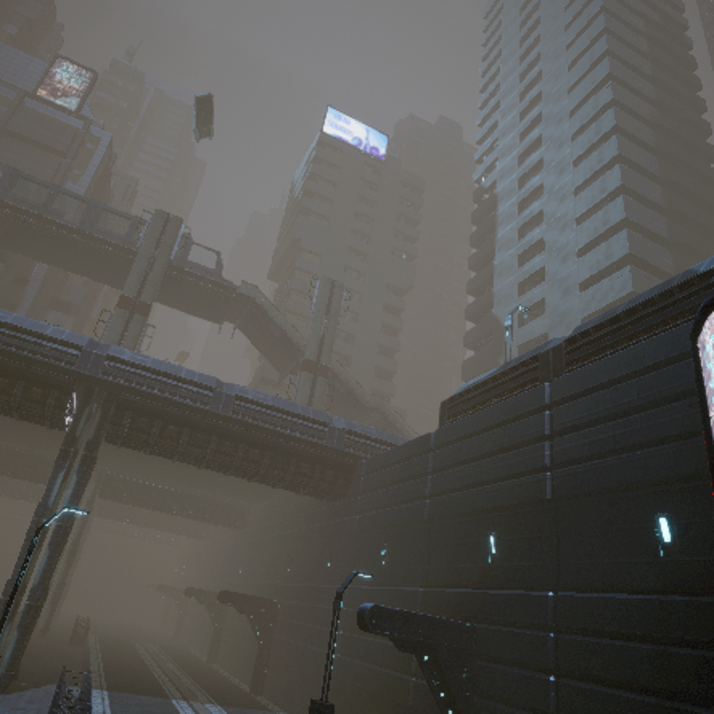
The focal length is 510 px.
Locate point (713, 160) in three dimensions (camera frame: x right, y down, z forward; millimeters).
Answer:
(29563, -16349, 46088)

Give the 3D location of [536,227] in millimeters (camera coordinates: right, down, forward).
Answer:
(14786, -10713, 44744)

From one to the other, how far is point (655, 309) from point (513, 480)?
6096 millimetres

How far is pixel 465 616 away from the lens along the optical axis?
1567 cm

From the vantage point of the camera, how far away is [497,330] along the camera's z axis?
4463 centimetres

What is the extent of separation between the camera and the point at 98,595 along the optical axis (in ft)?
219

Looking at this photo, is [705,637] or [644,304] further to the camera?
[644,304]

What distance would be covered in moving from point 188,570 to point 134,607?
1541 centimetres

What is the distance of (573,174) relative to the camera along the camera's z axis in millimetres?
42699

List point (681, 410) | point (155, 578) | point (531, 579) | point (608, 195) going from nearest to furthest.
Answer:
point (681, 410) → point (531, 579) → point (608, 195) → point (155, 578)

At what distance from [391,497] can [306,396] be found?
1752 cm

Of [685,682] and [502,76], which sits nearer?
[685,682]

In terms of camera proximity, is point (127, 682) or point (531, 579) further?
point (127, 682)

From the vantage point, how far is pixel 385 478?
2318 cm

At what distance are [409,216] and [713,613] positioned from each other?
67378 mm

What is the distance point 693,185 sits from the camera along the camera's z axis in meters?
42.2

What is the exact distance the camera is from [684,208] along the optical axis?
40168 millimetres

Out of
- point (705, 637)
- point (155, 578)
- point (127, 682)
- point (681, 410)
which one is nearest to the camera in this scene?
point (705, 637)

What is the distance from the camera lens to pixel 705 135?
47597mm

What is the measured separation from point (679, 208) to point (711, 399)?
3455 cm

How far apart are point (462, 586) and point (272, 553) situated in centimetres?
2080

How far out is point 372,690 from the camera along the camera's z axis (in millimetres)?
18639

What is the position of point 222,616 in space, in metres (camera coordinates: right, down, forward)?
(-10.55, 20.27, 38.57)
